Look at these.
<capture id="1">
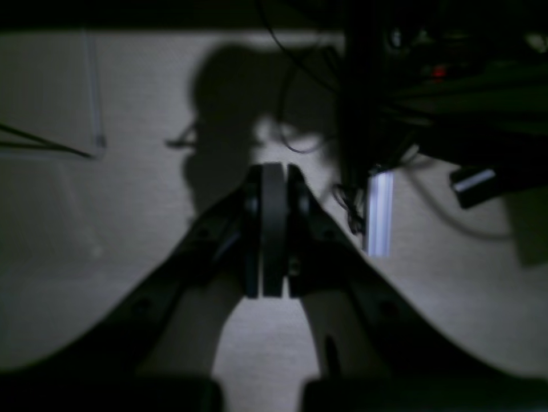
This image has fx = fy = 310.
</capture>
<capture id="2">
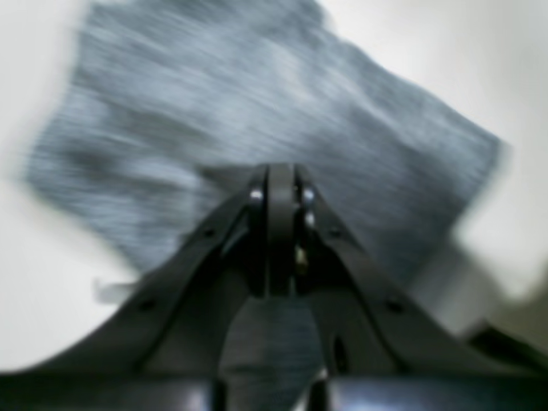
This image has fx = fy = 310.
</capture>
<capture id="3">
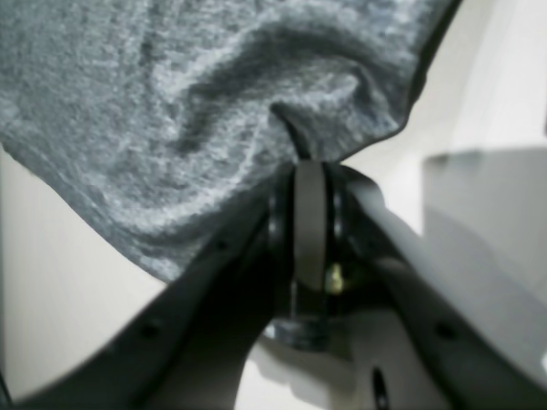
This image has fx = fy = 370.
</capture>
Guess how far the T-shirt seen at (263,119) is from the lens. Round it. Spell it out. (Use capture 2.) Eighteen centimetres.
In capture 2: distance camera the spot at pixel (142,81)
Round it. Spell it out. Nineteen centimetres.
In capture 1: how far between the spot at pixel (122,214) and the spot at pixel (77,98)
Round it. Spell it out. Ten centimetres.
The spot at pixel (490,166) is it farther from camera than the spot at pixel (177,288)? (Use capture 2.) Yes.
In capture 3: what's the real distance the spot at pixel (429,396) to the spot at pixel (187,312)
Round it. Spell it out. Four centimetres.
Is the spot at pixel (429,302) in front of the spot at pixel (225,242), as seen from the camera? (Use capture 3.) Yes.
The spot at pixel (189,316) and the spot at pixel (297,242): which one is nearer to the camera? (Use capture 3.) The spot at pixel (189,316).
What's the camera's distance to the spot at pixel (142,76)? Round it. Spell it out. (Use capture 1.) Twenty-three centimetres.
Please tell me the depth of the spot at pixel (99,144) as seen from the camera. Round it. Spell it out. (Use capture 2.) Nineteen centimetres.
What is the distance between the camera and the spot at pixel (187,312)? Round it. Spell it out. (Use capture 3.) Seven centimetres.
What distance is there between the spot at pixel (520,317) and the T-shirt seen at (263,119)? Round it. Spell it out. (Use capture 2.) Eighteen centimetres.
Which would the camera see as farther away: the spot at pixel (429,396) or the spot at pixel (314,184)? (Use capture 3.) The spot at pixel (314,184).
